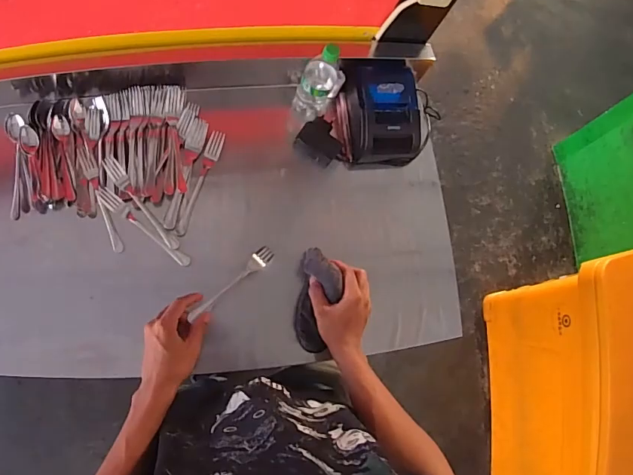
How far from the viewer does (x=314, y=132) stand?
749 millimetres

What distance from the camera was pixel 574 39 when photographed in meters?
2.126

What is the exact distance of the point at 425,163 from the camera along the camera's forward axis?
2.678 feet

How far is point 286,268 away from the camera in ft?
2.347

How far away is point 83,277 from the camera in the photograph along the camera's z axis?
64.6 cm

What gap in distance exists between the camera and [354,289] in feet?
2.194

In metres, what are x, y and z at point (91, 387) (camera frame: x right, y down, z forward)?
(-0.650, 0.469, 1.217)

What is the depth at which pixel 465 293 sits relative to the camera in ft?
5.619

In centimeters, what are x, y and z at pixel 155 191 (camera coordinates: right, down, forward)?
(-24.9, -7.0, 68.7)

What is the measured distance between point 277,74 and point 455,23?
1.493m

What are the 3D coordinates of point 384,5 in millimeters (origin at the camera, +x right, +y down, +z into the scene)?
(118, -355, 655)

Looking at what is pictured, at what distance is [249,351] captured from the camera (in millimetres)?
662

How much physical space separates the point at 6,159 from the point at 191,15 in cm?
39.0

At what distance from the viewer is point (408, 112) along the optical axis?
29.30 inches
